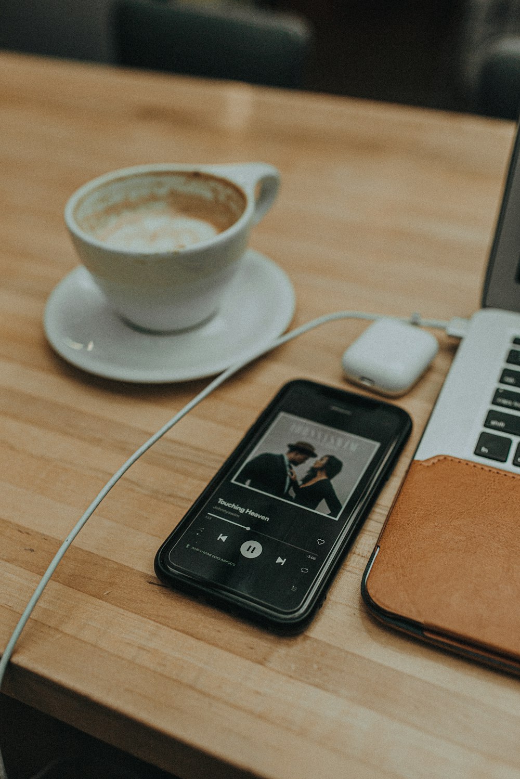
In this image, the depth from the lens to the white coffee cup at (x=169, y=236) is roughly 48.0 cm.
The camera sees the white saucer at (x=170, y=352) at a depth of 46.1 cm.
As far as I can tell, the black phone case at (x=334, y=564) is 35.5 cm from the camera.
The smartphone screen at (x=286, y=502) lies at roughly 37.9 cm from the camera.
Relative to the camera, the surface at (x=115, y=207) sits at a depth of 48.1 cm.
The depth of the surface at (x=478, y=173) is 64.7 cm.
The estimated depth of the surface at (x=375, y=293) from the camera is 51.7 cm.
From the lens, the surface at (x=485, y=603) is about 33.2 cm away.
